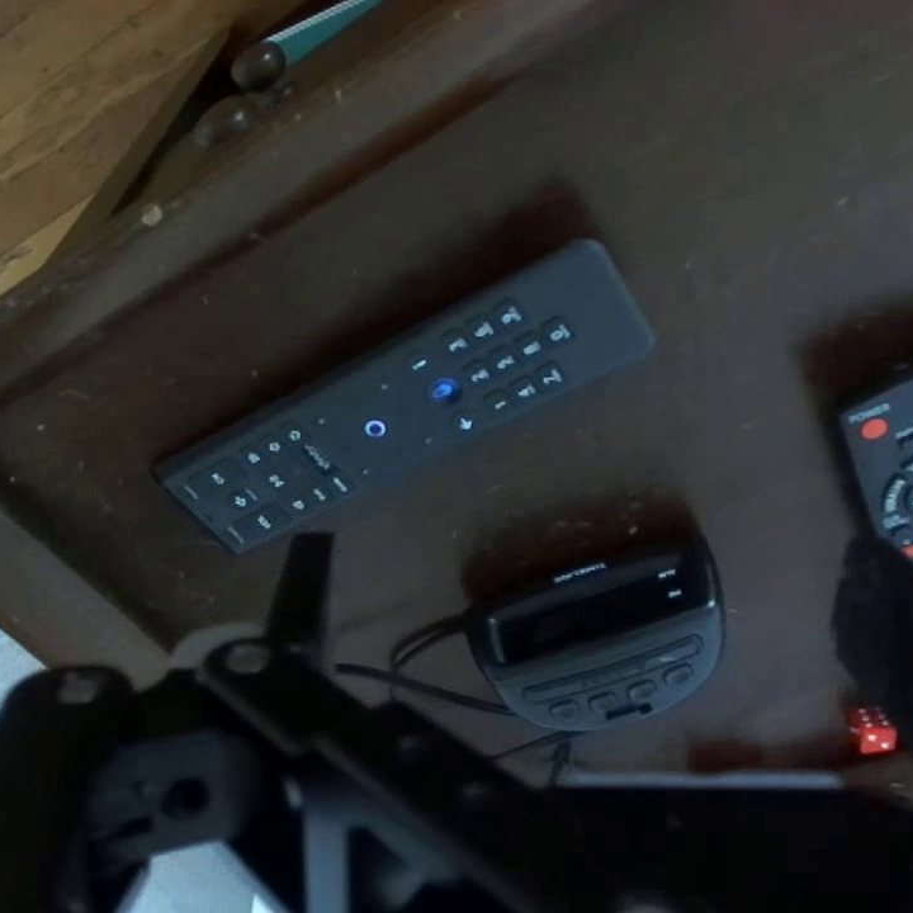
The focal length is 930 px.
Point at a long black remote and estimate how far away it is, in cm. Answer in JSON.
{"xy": [539, 334], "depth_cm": 28.9}
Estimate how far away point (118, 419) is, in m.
0.33
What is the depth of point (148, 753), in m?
0.11
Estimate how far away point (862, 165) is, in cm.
28.6
